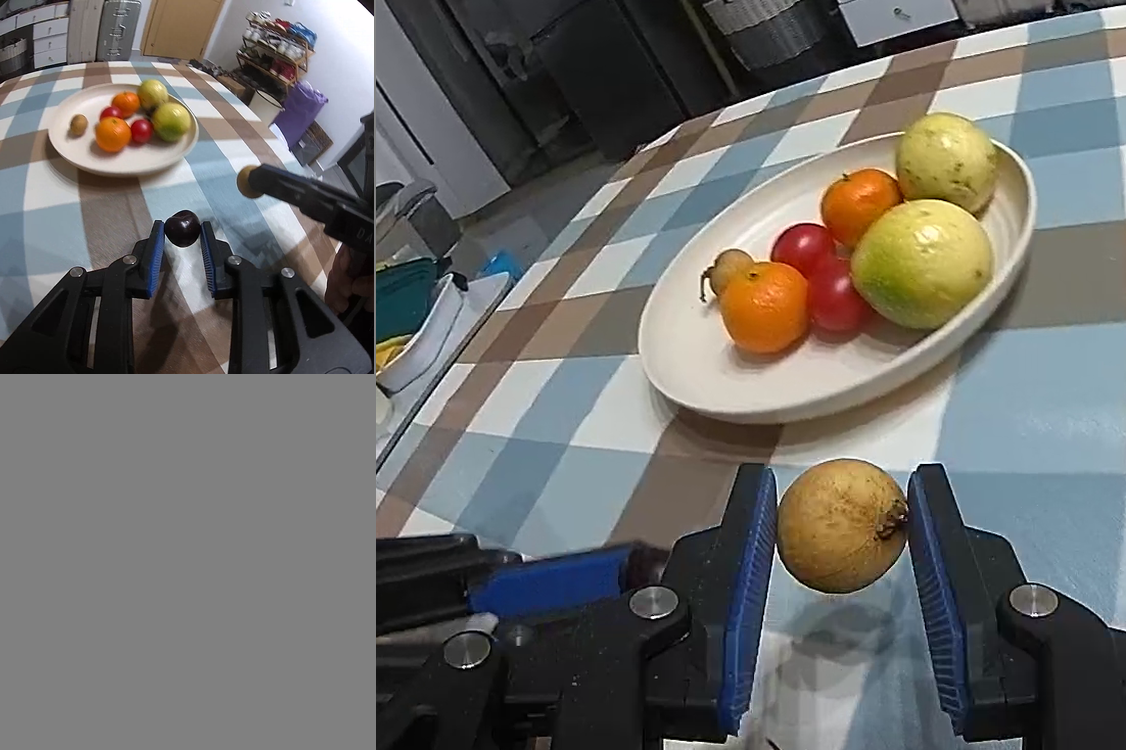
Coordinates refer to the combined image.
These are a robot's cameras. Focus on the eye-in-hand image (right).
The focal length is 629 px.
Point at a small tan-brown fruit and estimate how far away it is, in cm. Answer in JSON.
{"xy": [841, 527], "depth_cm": 11.8}
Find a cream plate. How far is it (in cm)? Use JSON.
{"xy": [708, 381], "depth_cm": 28.3}
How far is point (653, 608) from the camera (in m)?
0.077
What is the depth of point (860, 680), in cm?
16.0
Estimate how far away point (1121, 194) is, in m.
0.267
